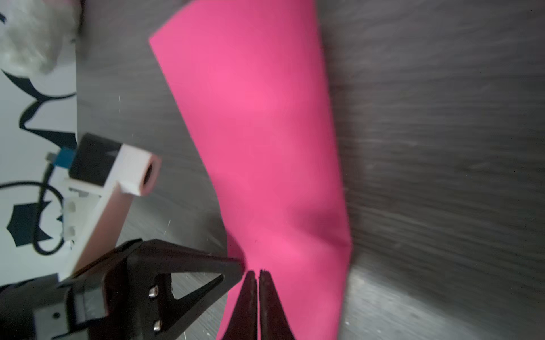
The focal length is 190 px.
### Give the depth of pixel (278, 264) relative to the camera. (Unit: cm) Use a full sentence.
Pixel (278, 264) lies at roughly 14.1cm from the camera.

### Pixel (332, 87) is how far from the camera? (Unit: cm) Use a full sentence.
The range from the camera to pixel (332, 87) is 11.1cm.

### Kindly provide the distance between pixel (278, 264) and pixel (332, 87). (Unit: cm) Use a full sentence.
Pixel (332, 87) lies at a distance from pixel (278, 264) of about 11.8cm.

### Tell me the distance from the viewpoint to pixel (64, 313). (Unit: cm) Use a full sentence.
Measured from the camera, pixel (64, 313) is 9.4cm away.

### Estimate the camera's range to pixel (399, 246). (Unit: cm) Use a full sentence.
Measured from the camera, pixel (399, 246) is 10.0cm away.

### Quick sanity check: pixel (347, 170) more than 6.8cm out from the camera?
Yep.

